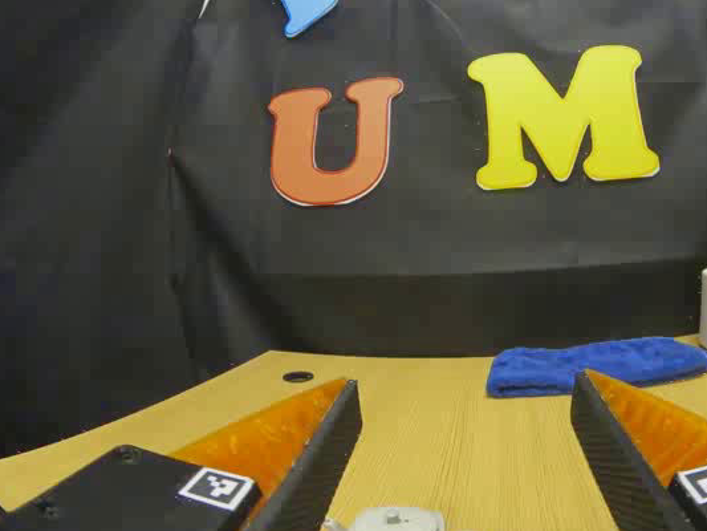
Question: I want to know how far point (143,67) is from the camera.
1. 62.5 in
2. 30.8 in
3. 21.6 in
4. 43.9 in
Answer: 2

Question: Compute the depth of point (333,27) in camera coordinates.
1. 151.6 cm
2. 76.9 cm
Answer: 2

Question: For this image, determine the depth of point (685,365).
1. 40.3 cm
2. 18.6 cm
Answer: 1

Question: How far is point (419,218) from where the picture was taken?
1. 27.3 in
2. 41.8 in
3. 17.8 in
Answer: 1

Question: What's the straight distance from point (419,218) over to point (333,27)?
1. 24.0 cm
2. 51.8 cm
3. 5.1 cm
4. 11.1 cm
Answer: 2

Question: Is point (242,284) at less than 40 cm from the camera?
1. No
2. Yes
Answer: 1

